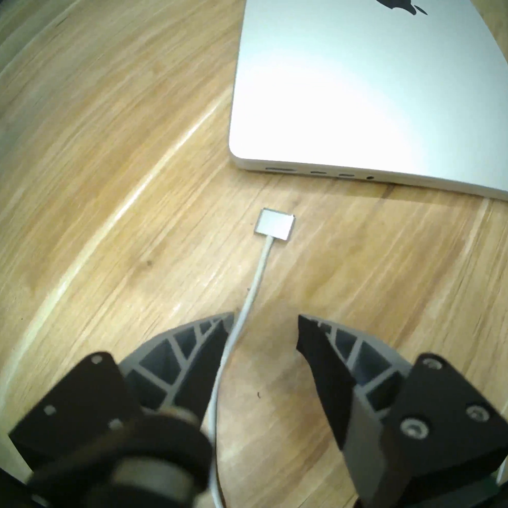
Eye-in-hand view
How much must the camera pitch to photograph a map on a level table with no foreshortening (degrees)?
7

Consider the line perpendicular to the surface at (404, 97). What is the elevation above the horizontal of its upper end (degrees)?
90

